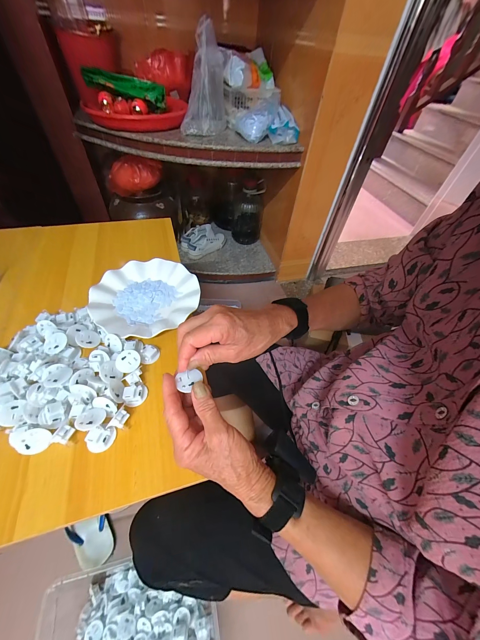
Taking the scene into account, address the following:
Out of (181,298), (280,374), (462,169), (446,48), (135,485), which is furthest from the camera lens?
(446,48)

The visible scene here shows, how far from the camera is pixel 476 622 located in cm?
17.8

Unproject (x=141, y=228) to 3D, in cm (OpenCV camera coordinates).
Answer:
(-26.1, -24.1, 63.9)

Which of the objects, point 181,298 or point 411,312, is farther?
point 181,298

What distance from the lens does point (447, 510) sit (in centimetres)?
17.6

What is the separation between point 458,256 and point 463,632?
0.992 ft

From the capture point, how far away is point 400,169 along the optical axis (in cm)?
178.8

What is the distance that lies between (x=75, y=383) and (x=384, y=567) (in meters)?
0.391

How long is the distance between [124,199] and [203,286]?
0.511 metres

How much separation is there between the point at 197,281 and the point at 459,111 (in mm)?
2546

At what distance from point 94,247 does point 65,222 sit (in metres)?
0.646

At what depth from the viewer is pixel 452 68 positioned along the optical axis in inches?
63.99

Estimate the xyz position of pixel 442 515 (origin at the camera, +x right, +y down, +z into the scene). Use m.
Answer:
(0.149, 0.144, 0.178)

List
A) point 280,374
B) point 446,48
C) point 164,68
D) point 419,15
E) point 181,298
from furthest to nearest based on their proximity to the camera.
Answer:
point 446,48
point 164,68
point 419,15
point 280,374
point 181,298

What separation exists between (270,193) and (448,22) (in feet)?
5.213

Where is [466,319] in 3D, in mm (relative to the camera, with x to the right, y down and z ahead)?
(198, 0, 211)

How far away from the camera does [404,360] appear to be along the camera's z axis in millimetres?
294

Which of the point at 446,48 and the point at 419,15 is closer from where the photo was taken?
the point at 419,15

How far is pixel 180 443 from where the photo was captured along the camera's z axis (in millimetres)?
251

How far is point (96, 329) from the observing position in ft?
1.270

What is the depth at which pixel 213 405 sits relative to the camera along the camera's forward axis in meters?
0.268

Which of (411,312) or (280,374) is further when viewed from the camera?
(280,374)

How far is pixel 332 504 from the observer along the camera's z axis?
1.010 feet
